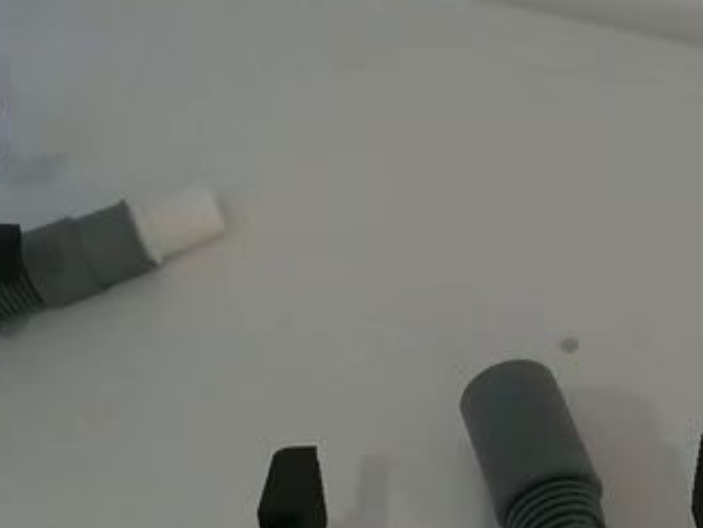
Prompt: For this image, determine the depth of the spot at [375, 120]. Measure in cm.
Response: Close to 38.4 centimeters.

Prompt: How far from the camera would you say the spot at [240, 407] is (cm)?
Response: Close to 29.5 centimeters.

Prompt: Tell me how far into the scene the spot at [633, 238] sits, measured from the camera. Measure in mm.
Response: 309 millimeters, roughly.

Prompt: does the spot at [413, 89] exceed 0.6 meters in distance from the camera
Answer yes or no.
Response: no

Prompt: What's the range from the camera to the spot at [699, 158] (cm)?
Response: That's 32.9 centimeters.

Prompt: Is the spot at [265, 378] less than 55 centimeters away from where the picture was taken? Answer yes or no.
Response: yes

